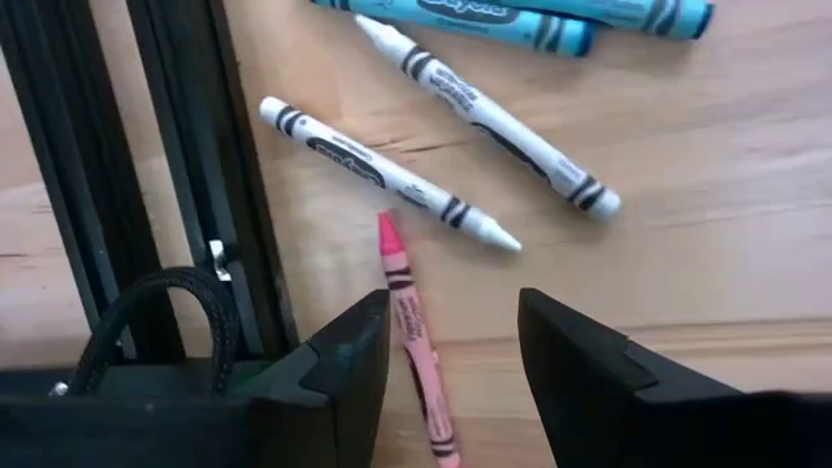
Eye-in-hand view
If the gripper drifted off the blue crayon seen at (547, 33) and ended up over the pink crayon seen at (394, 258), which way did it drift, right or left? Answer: left
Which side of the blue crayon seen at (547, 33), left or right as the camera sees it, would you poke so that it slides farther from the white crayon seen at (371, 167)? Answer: left
